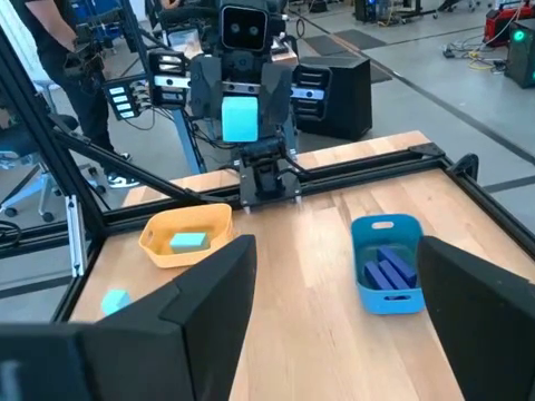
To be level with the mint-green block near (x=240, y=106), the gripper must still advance 22 cm.
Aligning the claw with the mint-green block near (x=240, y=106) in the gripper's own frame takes 6 cm to the left and 2 cm up.
